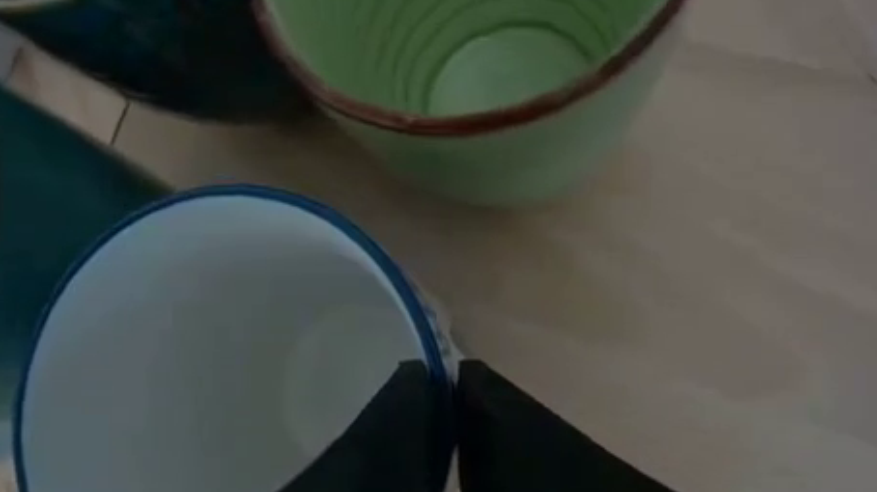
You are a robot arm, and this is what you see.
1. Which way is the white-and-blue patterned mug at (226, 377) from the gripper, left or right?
left
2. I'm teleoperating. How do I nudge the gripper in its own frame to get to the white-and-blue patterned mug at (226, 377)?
left 55 mm; down 25 mm; forward 51 mm
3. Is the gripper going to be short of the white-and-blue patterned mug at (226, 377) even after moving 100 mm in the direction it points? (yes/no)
no
